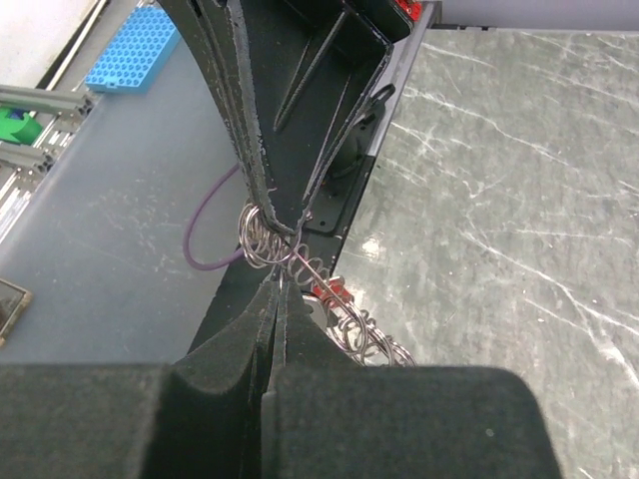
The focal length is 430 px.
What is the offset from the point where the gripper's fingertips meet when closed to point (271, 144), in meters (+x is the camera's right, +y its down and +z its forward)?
(-0.003, -0.051, 0.000)

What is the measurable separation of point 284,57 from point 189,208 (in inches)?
17.37

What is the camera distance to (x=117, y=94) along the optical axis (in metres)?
0.72

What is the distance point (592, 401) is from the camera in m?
0.37

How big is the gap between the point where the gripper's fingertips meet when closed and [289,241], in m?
0.02

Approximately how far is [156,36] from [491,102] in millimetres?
563

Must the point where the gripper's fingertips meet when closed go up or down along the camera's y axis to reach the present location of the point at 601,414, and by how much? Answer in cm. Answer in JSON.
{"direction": "down", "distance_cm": 12.5}

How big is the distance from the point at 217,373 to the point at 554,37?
64.3cm

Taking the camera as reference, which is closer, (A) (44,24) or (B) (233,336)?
(B) (233,336)

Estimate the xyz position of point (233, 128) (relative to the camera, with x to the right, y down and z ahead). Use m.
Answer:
(-0.031, -0.040, 0.152)

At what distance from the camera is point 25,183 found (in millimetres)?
668

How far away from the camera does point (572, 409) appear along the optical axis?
0.37m

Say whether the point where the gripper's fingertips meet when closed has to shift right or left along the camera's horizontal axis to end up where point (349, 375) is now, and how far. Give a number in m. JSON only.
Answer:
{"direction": "right", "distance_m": 0.016}

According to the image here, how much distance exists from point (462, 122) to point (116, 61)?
0.59m

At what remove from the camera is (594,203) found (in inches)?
17.59

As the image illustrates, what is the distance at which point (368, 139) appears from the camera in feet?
1.79

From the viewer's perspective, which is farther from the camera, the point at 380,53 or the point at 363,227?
the point at 363,227

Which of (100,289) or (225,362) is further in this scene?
(100,289)

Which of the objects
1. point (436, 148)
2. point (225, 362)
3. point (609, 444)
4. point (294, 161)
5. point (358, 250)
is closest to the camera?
point (225, 362)

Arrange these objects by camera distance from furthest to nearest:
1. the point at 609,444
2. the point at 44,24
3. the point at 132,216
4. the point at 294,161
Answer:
the point at 44,24, the point at 132,216, the point at 609,444, the point at 294,161

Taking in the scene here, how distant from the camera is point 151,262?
0.54 meters

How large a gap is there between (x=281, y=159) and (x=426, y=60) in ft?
1.69

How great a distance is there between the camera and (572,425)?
0.36 m

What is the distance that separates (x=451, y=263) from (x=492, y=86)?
247mm

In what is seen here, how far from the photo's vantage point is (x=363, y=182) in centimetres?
52.0

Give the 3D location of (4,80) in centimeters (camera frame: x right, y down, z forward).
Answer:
(-159.9, -80.8, 209.2)

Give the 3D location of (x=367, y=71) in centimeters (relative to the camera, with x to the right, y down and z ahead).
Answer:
(1.8, -6.3, 16.2)
